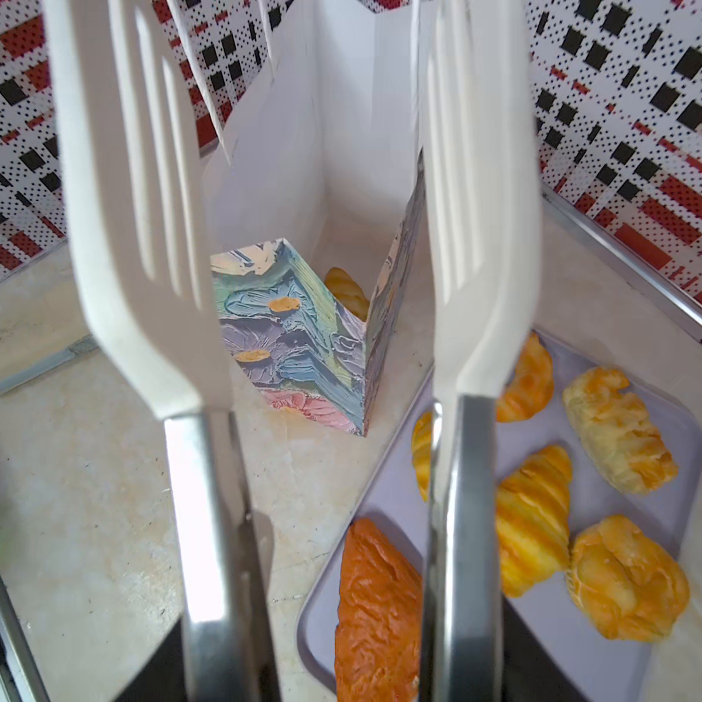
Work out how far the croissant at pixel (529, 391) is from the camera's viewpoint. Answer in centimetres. 39.4 centimeters.
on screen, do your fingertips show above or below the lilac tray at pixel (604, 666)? Above.
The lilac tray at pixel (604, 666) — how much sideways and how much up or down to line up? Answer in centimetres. Right by 22.7 centimeters, down by 29.5 centimeters.
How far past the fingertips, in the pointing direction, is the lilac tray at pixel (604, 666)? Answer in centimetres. 11.8 centimeters.
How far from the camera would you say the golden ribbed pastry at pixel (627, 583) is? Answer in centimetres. 31.2 centimeters.
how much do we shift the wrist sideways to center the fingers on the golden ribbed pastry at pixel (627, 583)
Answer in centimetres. Right by 23.0 centimeters.
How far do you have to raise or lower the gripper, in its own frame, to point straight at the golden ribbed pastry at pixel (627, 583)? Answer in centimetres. Down by 21.4 centimeters.
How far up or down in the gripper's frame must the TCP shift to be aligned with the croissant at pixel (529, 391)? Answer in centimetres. Down by 13.0 centimeters.
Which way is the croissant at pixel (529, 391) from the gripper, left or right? Right.
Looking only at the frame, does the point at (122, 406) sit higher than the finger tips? Yes.
